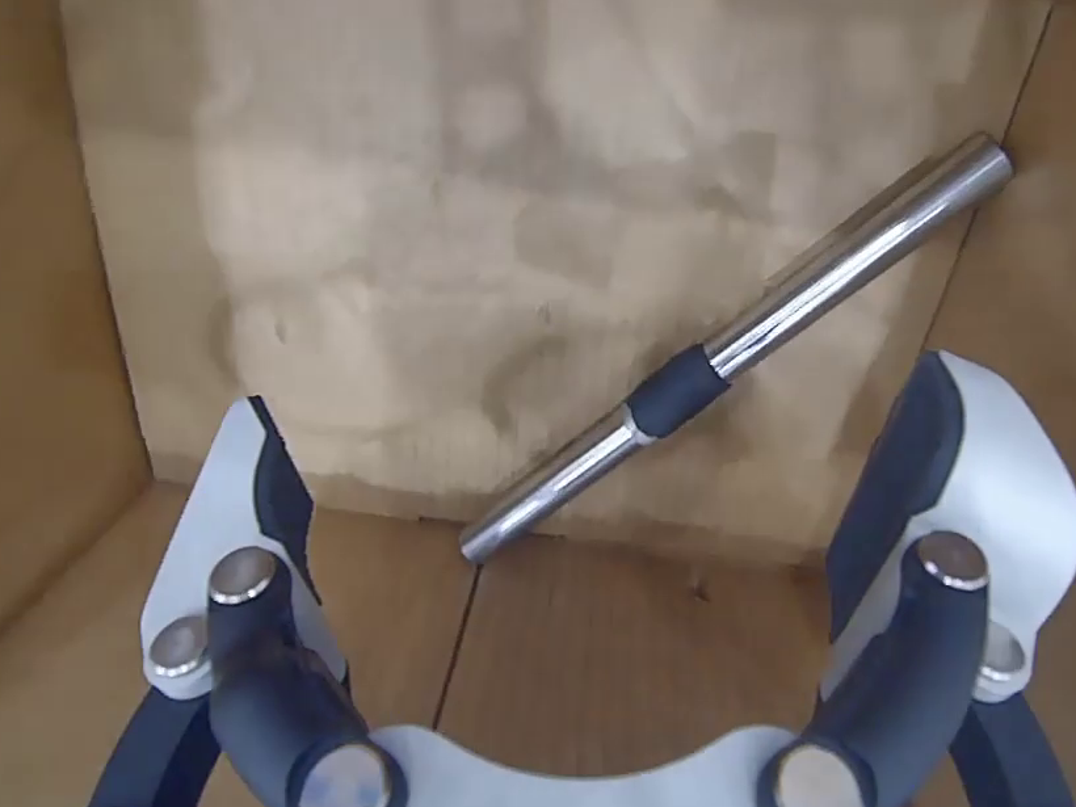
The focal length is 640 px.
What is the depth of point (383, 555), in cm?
24.2
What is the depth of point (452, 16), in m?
0.179
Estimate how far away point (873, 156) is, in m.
0.187
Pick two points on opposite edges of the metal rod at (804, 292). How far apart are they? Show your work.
Real size ≈ 22.7 cm
Edge pixels: (462, 550), (1000, 146)
Size in the image = √((1000 - 462)² + (550 - 146)²) = 673 px
